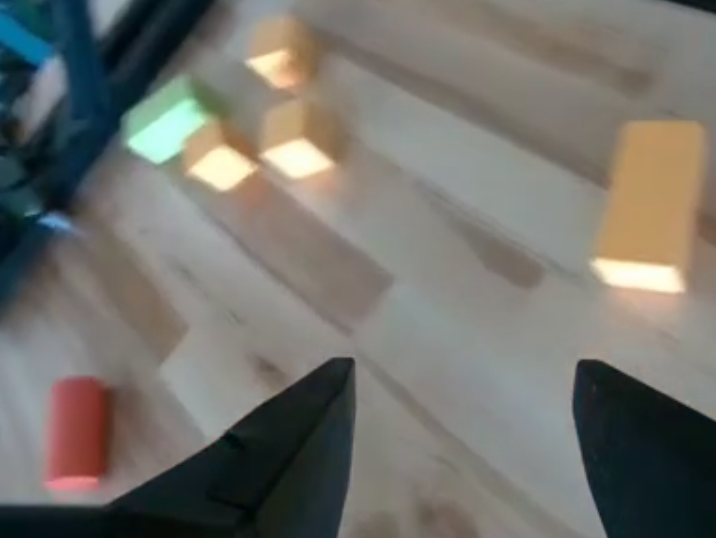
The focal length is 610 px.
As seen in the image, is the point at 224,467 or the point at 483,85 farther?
the point at 483,85

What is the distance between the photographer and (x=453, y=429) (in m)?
0.263

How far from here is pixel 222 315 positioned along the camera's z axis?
0.371 meters

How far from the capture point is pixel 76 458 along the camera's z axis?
1.189 ft

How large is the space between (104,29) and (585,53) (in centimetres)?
46.2

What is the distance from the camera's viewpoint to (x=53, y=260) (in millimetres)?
499

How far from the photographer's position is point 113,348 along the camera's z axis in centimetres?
41.8

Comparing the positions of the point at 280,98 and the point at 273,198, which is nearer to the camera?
the point at 273,198

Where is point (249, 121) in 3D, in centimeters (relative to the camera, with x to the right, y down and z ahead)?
(-7.3, -10.0, 42.5)

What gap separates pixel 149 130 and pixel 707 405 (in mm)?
385

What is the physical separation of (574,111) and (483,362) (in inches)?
5.03

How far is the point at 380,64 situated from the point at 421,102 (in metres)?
0.048

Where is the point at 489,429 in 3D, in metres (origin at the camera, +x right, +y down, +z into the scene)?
(0.056, 0.068, 0.253)

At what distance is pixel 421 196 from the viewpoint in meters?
0.318

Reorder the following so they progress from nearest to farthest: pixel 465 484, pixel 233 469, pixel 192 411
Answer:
pixel 233 469 → pixel 465 484 → pixel 192 411

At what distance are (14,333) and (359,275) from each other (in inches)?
12.51

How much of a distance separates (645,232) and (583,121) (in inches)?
3.34

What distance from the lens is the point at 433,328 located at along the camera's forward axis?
0.287 meters

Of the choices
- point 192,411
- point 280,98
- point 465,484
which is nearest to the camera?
point 465,484

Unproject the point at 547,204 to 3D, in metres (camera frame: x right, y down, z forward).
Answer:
(0.088, -0.030, 0.276)

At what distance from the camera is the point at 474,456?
0.253 m

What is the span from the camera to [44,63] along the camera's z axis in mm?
497
